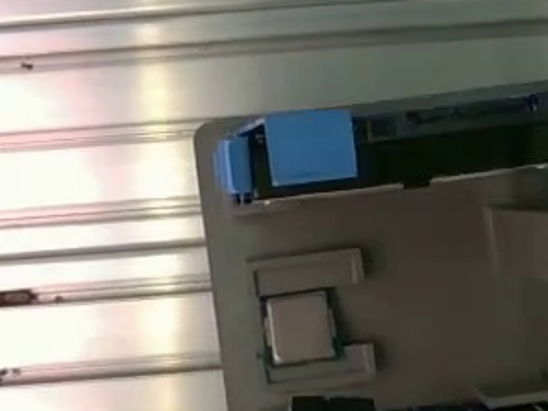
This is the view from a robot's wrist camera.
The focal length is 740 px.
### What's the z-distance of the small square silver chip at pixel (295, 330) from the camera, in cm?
36.4 centimeters

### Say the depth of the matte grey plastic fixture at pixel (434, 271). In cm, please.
37.2 centimeters

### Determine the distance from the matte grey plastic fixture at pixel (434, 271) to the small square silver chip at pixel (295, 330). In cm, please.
7.6 centimeters

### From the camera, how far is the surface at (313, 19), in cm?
37.6 centimeters

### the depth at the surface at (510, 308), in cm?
37.4 centimeters

